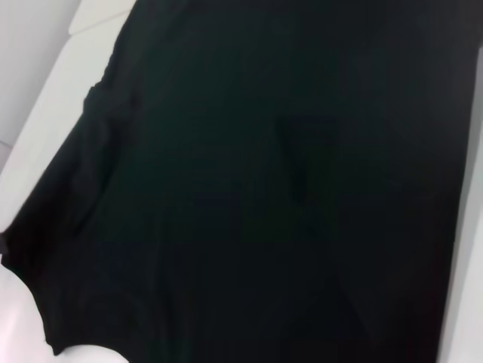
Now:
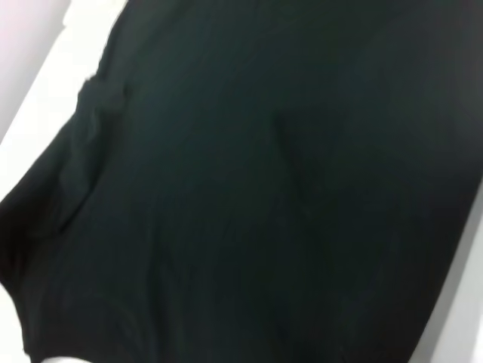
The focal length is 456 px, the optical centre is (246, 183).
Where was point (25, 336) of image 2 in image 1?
[46, 329]
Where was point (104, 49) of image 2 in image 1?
[110, 57]
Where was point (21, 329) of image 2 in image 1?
[42, 322]
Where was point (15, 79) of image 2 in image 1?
[24, 85]
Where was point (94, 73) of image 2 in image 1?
[100, 81]
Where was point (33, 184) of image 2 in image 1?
[48, 187]
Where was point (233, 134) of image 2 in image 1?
[231, 140]
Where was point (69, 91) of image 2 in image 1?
[77, 97]
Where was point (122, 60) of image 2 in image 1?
[126, 69]
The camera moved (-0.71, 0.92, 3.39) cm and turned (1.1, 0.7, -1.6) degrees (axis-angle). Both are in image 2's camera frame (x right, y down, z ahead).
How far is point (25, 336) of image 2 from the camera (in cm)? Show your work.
In image 1: (46, 329)
Lens distortion: small
Corrected for the turn = (46, 329) rotated by (-1.1, -0.7, 1.6) degrees = (34, 334)
Shift in x = 34 - 25 = 9 px, too small to triangulate
Depth ≈ 43.3 cm
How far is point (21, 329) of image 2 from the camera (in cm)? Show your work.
In image 1: (42, 322)
Lens distortion: small
Corrected for the turn = (42, 322) rotated by (-1.1, -0.7, 1.6) degrees = (30, 327)
Shift in x = 30 - 21 = 9 px, too small to triangulate
Depth ≈ 44.4 cm
